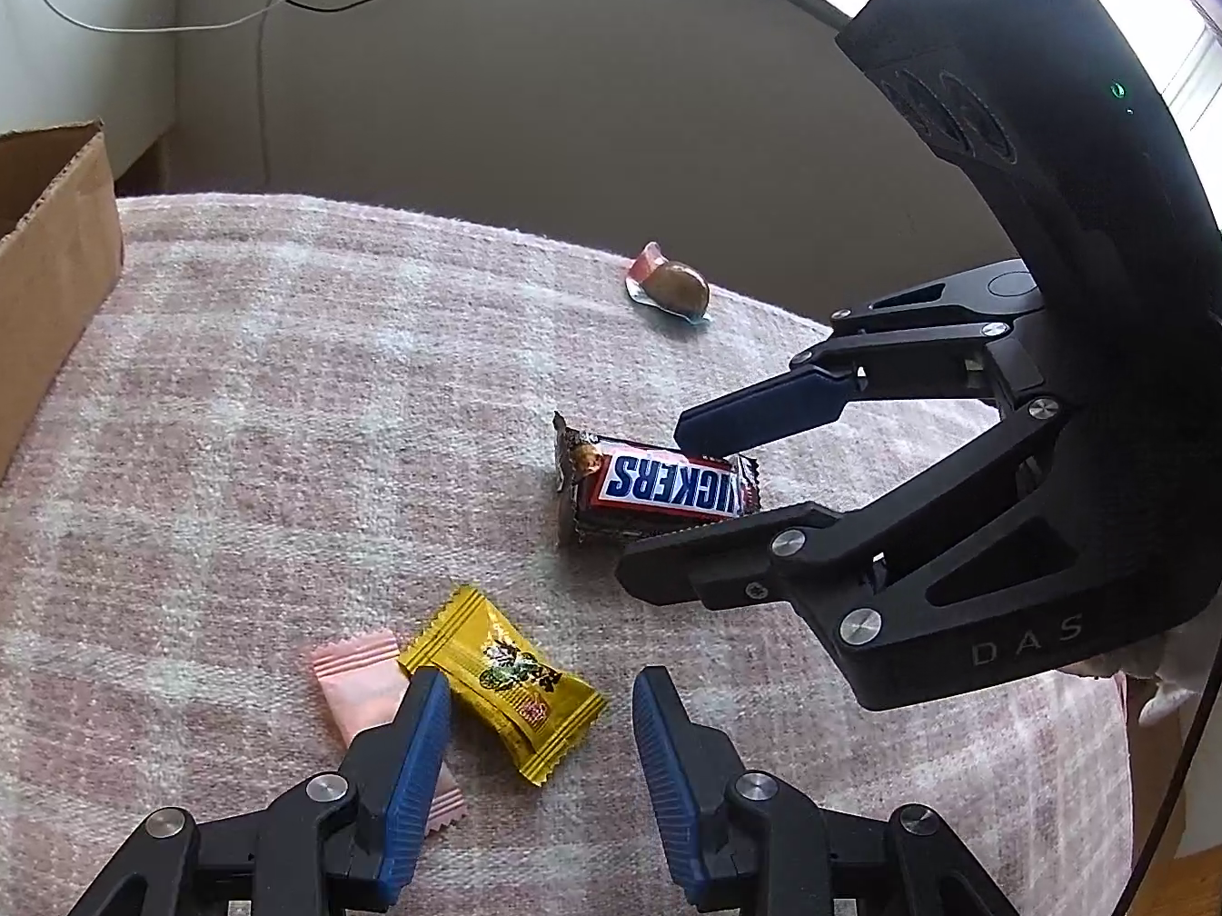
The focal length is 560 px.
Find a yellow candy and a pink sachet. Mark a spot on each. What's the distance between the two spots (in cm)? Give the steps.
Yellow candy: pixel (540, 706), depth ≈ 12.6 cm
Pink sachet: pixel (362, 682), depth ≈ 12.2 cm
Offset in the image plane ≈ 4.1 cm
Depth offset = 12.6 − 12.2 = 0.4 cm
Total distance = √(offset in the image plane² + depth offset²) = √(4.1² + 0.4²) = 4.1 cm
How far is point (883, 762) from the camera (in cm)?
15.8
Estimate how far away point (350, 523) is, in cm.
14.1
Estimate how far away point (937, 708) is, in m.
0.177
